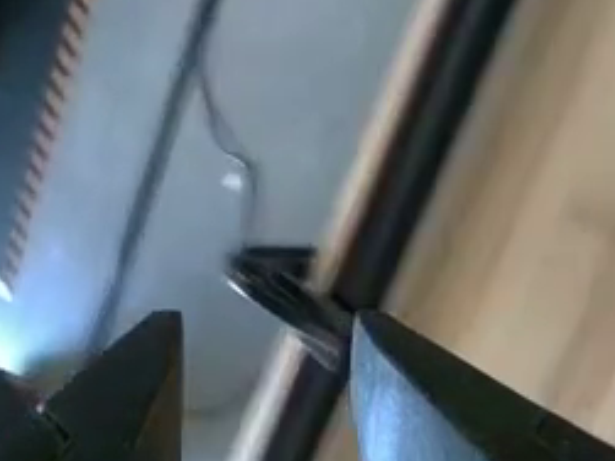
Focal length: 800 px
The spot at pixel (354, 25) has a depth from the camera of 1.521 m.
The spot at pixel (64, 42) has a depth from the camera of 2.295 m.
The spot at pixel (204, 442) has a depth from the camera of 1.767 m.
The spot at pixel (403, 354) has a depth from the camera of 0.092 m.
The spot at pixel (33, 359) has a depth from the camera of 2.324 m.
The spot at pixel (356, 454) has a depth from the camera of 0.363 m.
